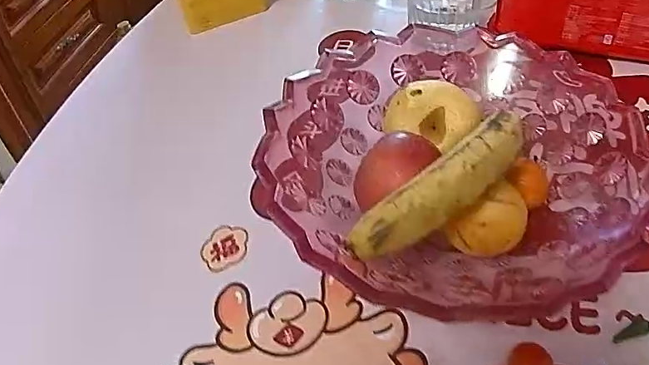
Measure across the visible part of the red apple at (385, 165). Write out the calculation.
Real size ≈ 5.6 cm
Endpoints: (354, 190), (423, 137)
Size in the image = √((423 - 354)² + (190 - 137)²) = 87 px
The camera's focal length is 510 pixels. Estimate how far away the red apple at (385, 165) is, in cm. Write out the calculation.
Depth = focal length × real size / size in the image = 510 × 5.6 / 87 = 32.8 cm
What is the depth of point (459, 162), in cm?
28.5
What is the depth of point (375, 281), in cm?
26.7
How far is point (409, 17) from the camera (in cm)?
50.5
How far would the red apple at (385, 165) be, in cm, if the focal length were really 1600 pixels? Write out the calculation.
Depth = focal length × real size / size in the image = 1600 × 5.6 / 87 = 103.0 cm
